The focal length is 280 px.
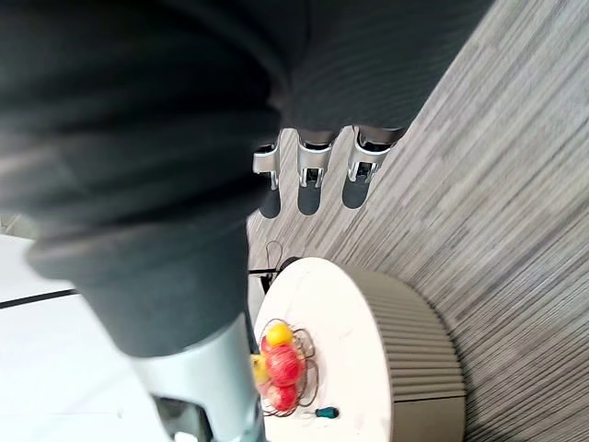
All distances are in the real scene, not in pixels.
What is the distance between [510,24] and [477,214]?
0.45 m

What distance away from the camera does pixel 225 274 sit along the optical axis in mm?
68

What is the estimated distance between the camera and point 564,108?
0.51 m

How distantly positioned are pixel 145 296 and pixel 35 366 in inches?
45.40

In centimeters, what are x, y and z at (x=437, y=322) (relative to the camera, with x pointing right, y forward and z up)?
(34.5, 63.7, -20.7)

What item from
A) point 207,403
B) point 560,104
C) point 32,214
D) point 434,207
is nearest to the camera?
point 32,214

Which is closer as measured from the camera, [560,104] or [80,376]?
[560,104]

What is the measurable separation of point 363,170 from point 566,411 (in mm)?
597

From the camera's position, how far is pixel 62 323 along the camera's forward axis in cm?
97.5

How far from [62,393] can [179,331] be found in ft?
3.56

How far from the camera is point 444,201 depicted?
699 millimetres

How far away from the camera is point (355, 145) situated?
135mm

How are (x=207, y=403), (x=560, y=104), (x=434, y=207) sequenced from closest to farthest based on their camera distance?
1. (x=207, y=403)
2. (x=560, y=104)
3. (x=434, y=207)

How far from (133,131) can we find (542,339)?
0.68 metres

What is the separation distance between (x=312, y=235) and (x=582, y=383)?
0.89 metres

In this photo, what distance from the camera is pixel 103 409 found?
825 mm

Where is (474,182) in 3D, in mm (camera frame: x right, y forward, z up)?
(434, 644, 115)

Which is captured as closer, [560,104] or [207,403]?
[207,403]

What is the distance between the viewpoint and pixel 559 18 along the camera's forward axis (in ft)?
1.77

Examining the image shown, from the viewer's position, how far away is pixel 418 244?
2.427ft

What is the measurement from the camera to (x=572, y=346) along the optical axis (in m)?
0.45

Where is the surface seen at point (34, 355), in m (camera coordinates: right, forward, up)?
(-0.799, 0.867, -0.391)

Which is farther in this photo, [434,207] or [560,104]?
[434,207]
